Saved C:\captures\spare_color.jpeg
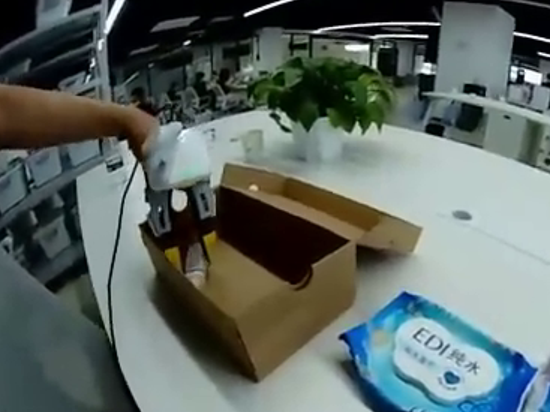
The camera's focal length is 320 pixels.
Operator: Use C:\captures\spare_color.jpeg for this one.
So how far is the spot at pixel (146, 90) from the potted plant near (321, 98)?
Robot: Close to 5.998 m.
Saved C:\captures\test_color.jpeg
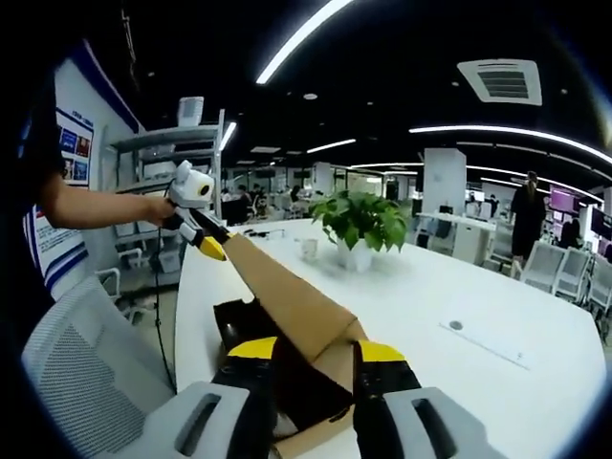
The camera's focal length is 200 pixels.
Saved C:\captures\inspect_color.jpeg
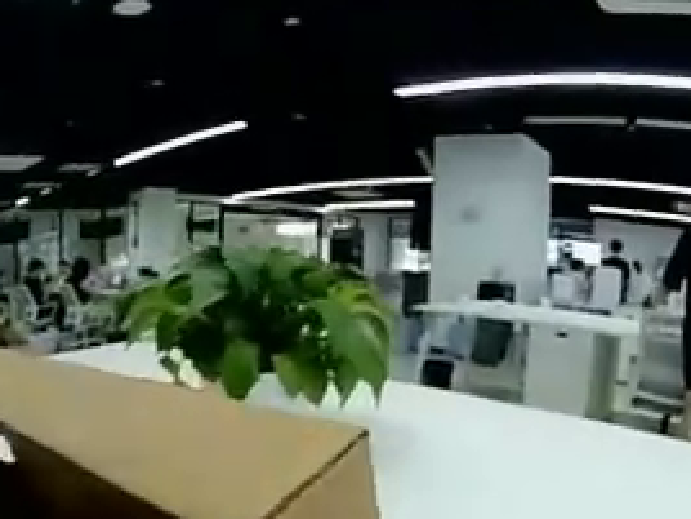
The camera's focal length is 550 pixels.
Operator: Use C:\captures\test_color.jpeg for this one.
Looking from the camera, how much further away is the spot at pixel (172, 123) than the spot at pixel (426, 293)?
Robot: I'd say 1.757 m.
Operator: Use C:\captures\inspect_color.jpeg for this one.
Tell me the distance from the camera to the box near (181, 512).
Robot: Around 0.079 m.
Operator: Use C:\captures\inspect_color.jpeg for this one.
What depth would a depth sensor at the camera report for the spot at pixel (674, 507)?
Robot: I'd estimate 0.556 m.
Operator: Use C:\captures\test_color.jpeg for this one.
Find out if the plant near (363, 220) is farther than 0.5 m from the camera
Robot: Yes
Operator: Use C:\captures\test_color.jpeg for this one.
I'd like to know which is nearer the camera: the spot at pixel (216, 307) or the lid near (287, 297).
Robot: It looks like the lid near (287, 297) is nearer.
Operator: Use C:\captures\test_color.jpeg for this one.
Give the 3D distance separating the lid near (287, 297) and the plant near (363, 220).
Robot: Looks like 0.568 m.
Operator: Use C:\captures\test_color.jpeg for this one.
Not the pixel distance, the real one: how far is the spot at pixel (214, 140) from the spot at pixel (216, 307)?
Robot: approx 2.529 m
